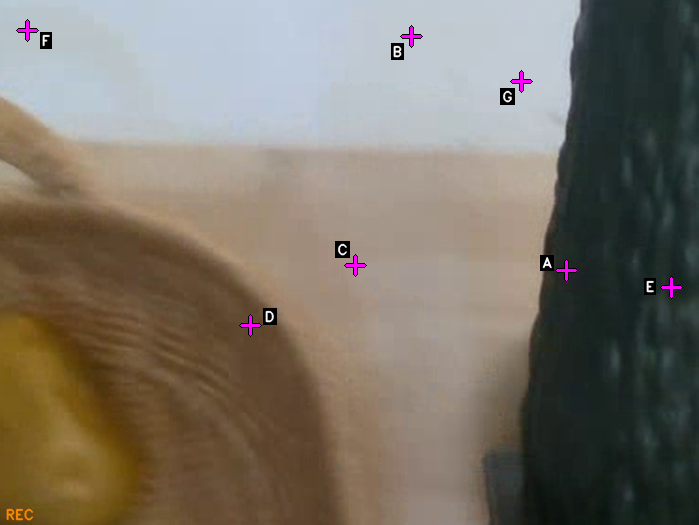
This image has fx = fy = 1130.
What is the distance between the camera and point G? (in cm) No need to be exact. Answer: 46
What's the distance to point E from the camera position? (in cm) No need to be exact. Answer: 14
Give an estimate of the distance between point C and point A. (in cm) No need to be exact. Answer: 29
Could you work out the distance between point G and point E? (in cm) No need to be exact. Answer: 32
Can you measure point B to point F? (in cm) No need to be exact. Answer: 17
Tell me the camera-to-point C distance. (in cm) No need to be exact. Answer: 44
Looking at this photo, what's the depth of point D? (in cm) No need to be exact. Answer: 39
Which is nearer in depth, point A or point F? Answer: point A
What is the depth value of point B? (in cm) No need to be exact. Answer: 47
